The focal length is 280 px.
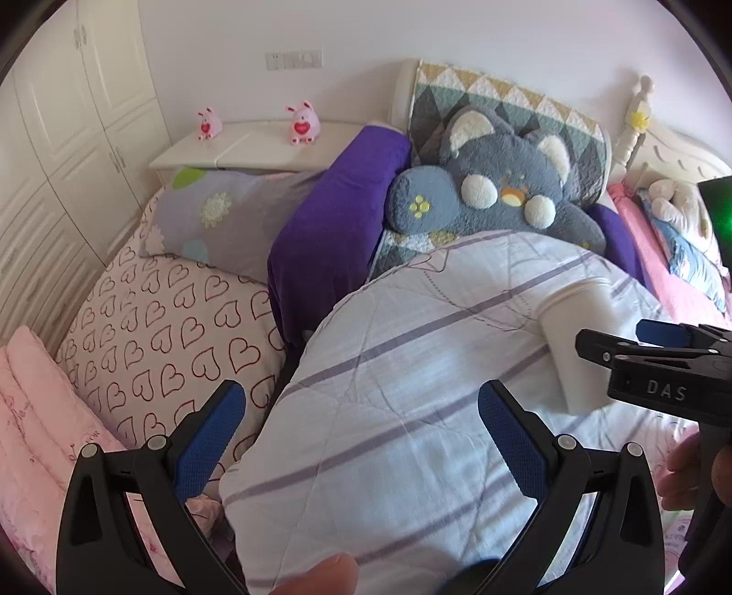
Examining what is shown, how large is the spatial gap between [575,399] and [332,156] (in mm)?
896

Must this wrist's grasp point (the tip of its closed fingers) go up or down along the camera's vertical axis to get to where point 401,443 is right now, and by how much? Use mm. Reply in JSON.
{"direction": "down", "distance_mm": 55}

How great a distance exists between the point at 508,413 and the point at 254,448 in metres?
0.170

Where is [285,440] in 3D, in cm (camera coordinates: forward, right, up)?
(16.6, -4.9, -9.2)

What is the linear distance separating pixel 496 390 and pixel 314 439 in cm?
12.0

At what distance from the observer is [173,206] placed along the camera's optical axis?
0.779m

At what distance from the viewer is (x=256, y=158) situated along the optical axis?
0.849 metres

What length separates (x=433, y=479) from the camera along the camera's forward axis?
0.147 metres

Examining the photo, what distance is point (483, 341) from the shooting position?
0.666ft

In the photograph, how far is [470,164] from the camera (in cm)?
63.2

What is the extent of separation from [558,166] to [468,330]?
719mm

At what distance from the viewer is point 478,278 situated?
0.237 metres

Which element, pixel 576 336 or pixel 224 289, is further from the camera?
pixel 224 289

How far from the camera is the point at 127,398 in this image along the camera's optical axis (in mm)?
553

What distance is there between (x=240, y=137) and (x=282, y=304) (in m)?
0.910

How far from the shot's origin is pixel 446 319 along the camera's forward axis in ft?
0.702

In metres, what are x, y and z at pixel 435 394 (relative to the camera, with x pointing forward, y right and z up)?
(0.180, 0.051, -0.063)

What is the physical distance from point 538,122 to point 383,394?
2.930 ft

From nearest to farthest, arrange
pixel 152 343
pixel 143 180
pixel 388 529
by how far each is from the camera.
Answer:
pixel 388 529 < pixel 152 343 < pixel 143 180

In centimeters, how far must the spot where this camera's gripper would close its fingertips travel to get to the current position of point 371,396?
5.8

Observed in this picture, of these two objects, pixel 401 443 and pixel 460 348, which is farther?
pixel 460 348

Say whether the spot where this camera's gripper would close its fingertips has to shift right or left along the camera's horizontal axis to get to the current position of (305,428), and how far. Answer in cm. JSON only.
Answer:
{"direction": "left", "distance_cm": 3.6}

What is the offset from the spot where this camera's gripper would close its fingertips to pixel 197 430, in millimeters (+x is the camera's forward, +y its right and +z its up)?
(-59, -51, -6)

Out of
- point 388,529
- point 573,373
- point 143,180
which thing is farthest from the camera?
point 143,180

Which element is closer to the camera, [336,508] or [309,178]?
[336,508]

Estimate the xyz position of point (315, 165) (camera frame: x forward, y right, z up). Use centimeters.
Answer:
(79.7, -13.8, 42.2)

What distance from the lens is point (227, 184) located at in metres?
0.782
